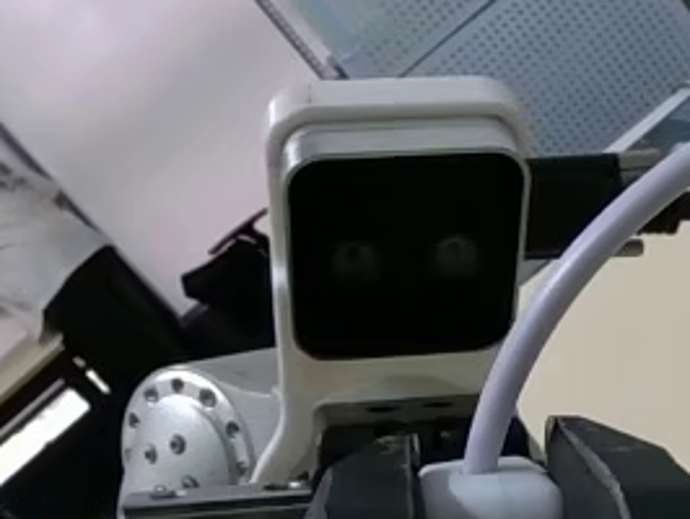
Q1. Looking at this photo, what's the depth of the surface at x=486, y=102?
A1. 161 millimetres.

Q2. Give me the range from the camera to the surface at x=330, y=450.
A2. 181 millimetres.

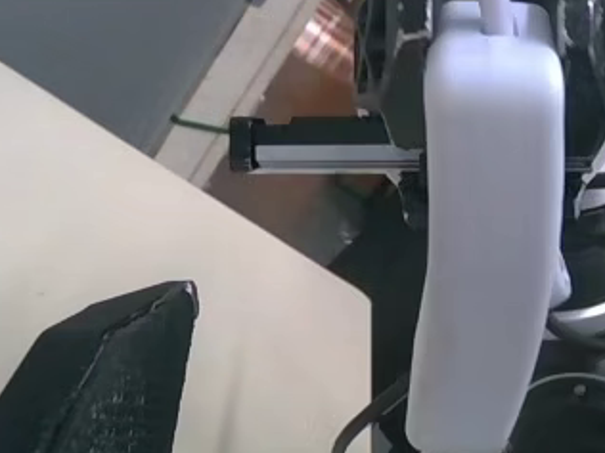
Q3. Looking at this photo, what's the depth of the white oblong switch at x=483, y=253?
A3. 83 millimetres.

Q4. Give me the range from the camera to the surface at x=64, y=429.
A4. 66 millimetres.

